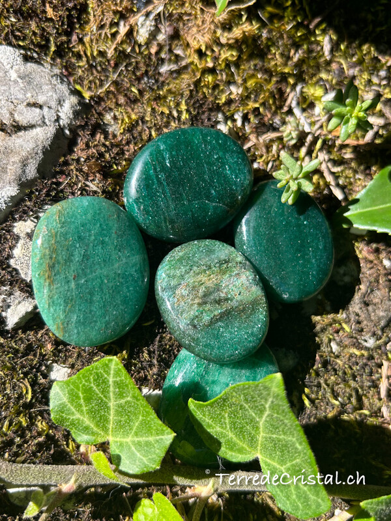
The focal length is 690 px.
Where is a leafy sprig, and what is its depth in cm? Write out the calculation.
Location: (349, 111)
Edge pixels: (342, 142), (352, 80)
Apparent span = sqrt((352 - 342)^2 + (142 - 80)^2) = 63 px
Real span ≈ 1.9 cm
Distance from the camera = focal length * real span / apparent span = 690 * 1.9 / 63 = 20.8 cm
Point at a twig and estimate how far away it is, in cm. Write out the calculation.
Location: (332, 178)
Edge pixels: (318, 152), (343, 201)
Apparent span = sqrt((343 - 318)^2 + (201 - 152)^2) = 55 px
Real span ≈ 1.8 cm
Distance from the camera = focal length * real span / apparent span = 690 * 1.8 / 55 = 22.6 cm
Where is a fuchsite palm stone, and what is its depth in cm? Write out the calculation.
Location: (88, 270)
Edge pixels: (82, 197), (95, 344)
Apparent span = sqrt((95 - 82)^2 + (344 - 197)^2) = 148 px
Real span ≈ 4.7 cm
Distance from the camera = focal length * real span / apparent span = 690 * 4.7 / 148 = 21.9 cm
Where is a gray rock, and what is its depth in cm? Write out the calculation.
Location: (23, 248)
Edge pixels: (22, 277), (25, 221)
Apparent span = sqrt((25 - 22)^2 + (277 - 221)^2) = 56 px
Real span ≈ 1.9 cm
Distance from the camera = focal length * real span / apparent span = 690 * 1.9 / 56 = 23.4 cm
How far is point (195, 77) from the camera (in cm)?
22.3
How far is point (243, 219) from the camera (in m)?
0.225
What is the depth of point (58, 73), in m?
0.227
